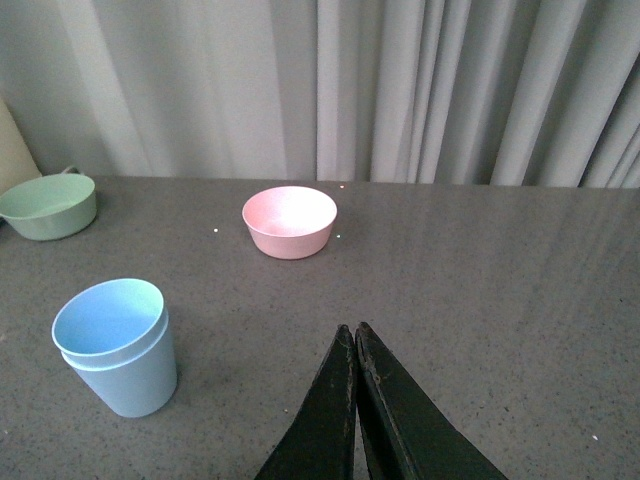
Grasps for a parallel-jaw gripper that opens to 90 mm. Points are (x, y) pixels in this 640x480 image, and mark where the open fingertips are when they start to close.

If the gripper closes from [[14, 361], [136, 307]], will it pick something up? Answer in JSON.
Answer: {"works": false, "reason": "finger_hits_object"}

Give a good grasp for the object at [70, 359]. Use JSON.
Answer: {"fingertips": [[56, 365], [176, 315]]}

